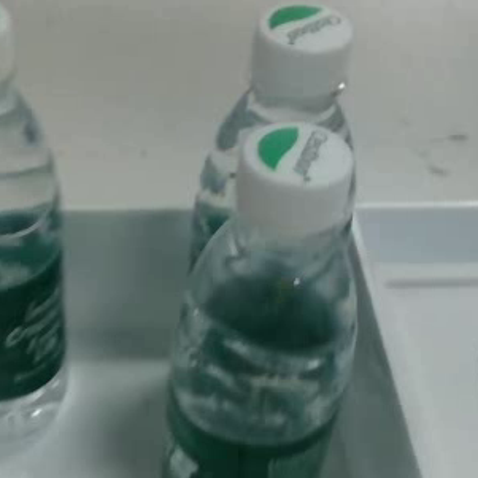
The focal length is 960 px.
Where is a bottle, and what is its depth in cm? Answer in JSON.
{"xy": [265, 337], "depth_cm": 28.9}
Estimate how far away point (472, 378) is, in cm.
36.7
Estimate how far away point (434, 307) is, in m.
0.391
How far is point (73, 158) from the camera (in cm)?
57.7
